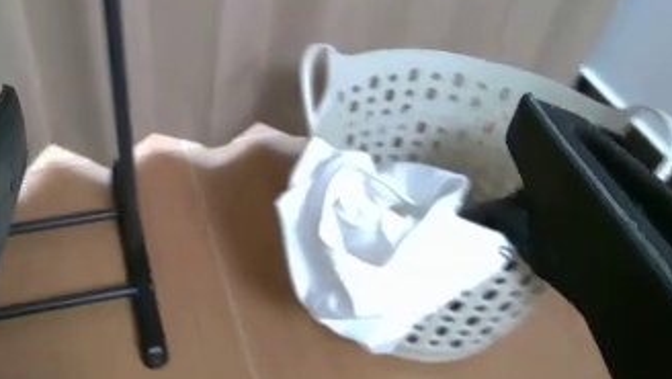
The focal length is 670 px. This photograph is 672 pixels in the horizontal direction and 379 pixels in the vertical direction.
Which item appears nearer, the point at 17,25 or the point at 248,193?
the point at 17,25

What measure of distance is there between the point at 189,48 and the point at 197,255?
35.7cm

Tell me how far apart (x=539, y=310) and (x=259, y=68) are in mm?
630

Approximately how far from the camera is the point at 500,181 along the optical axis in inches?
45.69

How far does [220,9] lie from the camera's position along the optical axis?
1.051 meters

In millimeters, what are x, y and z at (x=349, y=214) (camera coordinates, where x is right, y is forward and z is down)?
(13, 806, 28)

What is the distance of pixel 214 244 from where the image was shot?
1.154 m

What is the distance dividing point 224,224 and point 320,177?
423 mm

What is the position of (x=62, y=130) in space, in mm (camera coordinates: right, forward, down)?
(-503, 1166, -108)

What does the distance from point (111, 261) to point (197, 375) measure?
0.253 meters

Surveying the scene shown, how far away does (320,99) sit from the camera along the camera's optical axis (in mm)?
972

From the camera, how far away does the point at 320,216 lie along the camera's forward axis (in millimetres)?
794

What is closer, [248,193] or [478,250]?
[478,250]

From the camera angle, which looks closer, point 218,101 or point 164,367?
point 164,367

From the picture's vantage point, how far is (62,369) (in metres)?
0.947

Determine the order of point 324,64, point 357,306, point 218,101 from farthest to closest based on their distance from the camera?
point 218,101, point 324,64, point 357,306

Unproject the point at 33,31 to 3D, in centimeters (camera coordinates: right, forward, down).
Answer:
(-49.0, 101.1, -25.7)

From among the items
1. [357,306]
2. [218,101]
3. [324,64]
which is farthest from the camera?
[218,101]

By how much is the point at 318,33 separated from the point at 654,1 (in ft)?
2.075

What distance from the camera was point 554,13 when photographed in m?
1.378

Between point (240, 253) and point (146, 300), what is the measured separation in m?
0.199

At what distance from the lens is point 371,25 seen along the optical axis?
1219 mm

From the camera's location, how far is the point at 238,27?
3.629 ft
